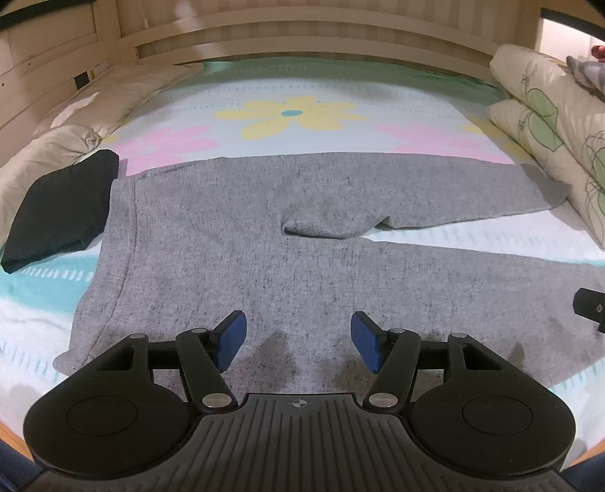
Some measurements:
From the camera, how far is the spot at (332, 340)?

224 millimeters

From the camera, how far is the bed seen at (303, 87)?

754 millimeters

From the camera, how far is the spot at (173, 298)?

250 millimeters

